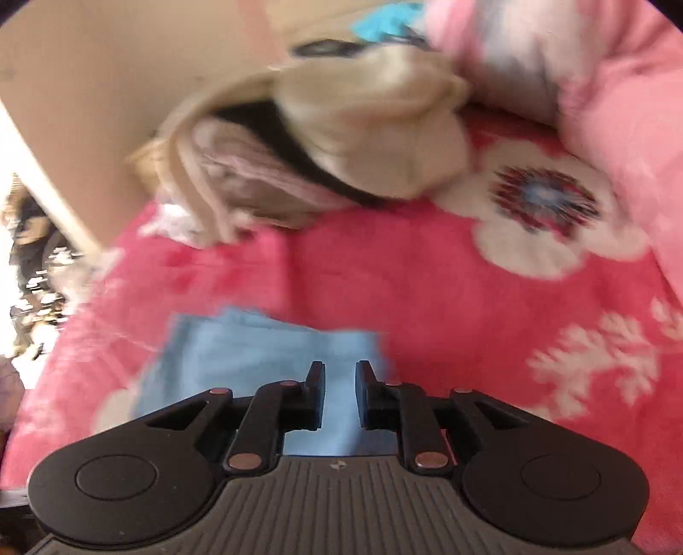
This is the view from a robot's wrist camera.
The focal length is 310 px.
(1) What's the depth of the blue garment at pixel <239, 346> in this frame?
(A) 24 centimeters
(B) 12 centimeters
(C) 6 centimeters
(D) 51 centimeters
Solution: A
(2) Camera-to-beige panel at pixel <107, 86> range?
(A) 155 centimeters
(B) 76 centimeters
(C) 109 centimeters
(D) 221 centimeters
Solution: C
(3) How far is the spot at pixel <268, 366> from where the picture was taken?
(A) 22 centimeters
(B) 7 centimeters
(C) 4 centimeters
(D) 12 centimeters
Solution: A
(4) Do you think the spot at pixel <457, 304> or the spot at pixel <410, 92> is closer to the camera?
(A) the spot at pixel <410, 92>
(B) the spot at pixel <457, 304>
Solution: B
